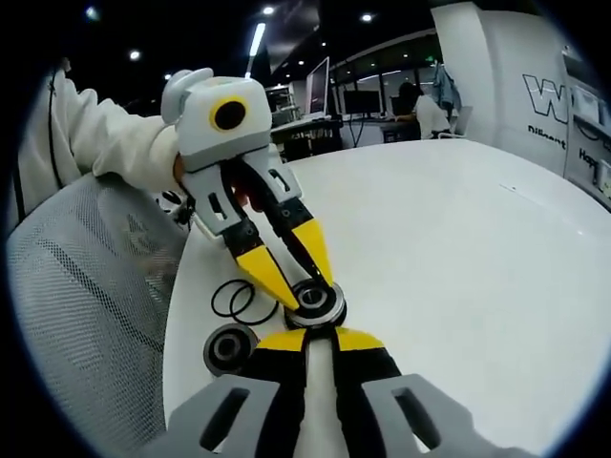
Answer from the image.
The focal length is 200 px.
1. At which pixel can you see a wheel, and how far away, in centimeters? Format: JSON
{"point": [317, 301], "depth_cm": 12.9}
